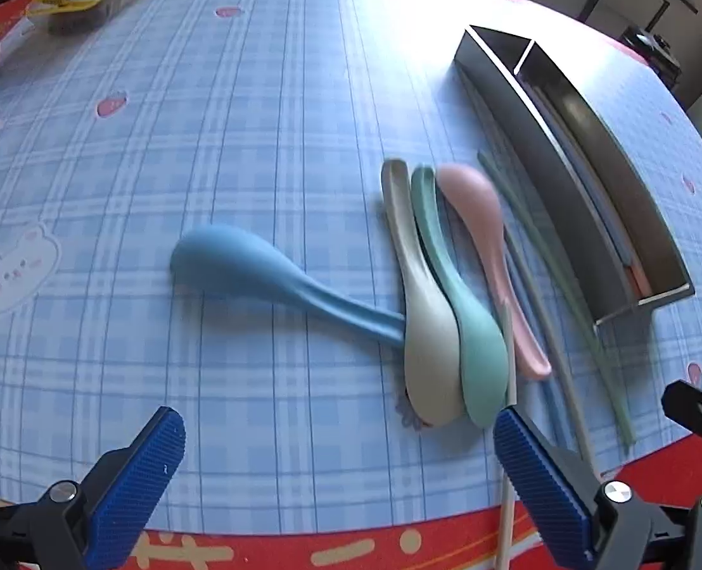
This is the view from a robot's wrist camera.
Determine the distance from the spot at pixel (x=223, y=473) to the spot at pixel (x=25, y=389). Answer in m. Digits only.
0.116
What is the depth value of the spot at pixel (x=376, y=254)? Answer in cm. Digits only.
20.9
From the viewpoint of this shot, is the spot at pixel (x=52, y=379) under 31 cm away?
Yep
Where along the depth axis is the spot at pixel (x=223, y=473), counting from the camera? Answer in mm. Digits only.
151
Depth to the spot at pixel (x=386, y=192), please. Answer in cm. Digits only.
21.8
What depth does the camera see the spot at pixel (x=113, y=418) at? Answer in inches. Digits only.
5.9
